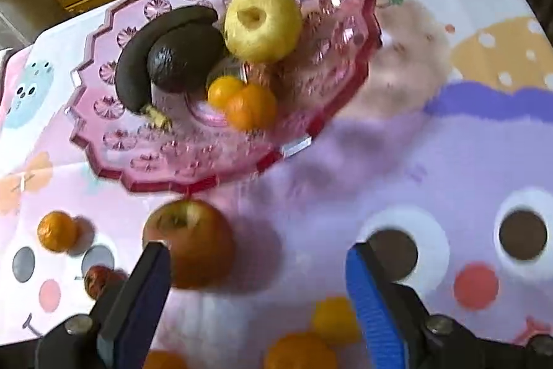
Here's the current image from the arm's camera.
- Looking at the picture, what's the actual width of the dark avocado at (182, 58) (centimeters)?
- 5.5 centimeters
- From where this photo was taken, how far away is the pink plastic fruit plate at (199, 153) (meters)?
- 0.288 meters
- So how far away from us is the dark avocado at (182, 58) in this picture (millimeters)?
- 315 millimeters
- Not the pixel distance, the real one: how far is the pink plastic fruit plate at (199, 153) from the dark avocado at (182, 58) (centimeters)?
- 8.8 centimeters
